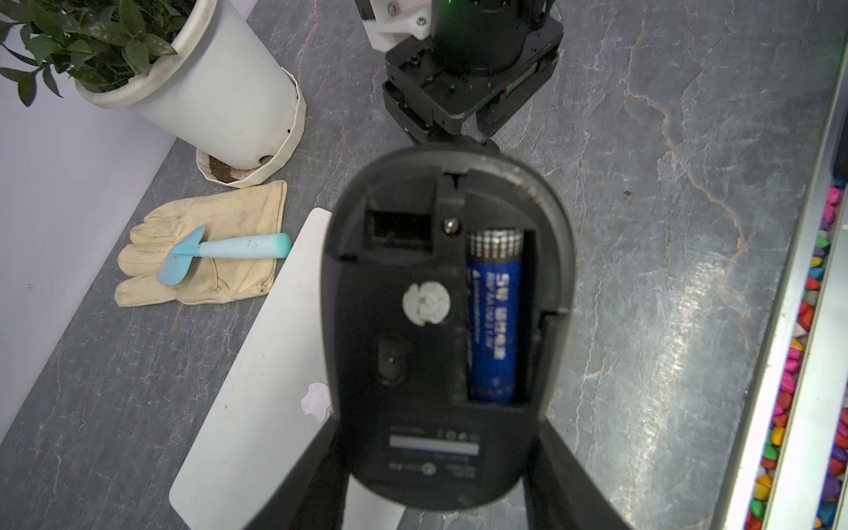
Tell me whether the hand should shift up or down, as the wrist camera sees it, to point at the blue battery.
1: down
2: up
2
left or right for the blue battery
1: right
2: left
1
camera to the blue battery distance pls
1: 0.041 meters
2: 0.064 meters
2
